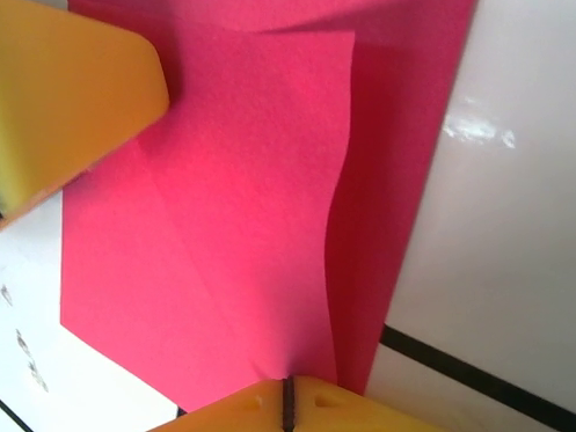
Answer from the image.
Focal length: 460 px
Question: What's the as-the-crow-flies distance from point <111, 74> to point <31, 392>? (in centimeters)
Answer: 12.8 centimeters.

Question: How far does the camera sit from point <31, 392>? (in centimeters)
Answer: 15.6 centimeters.

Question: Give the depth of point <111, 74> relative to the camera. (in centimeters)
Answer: 8.4 centimeters.

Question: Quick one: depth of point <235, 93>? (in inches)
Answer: 3.6 inches.

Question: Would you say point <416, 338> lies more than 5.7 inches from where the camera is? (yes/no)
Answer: No.

